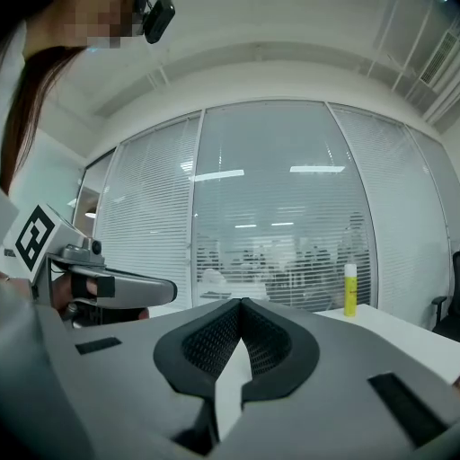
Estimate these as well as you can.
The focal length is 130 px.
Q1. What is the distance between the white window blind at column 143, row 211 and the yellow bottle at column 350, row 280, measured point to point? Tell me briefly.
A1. Looks like 1.286 m.

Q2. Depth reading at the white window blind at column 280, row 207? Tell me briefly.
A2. Somewhere near 0.709 m.

